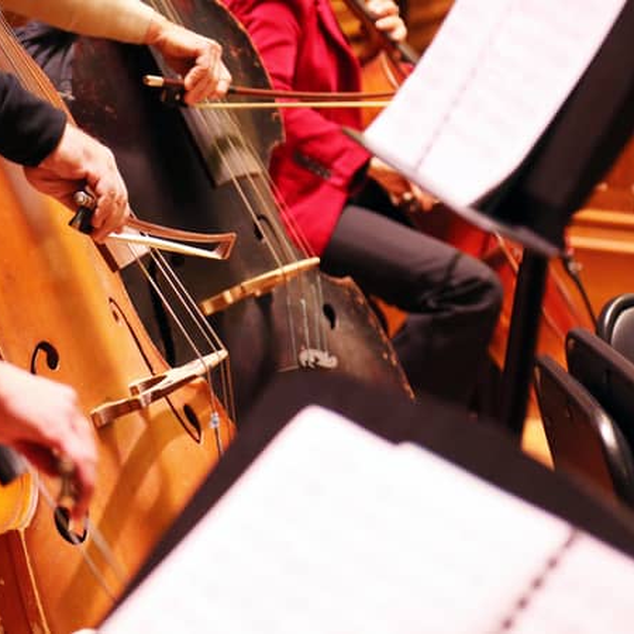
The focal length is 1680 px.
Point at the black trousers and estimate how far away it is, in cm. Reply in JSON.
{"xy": [423, 295], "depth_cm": 302.0}
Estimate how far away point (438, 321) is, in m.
3.012
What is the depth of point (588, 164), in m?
1.465
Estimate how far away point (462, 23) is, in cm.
169.2
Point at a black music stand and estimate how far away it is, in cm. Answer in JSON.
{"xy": [421, 431], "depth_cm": 134.1}
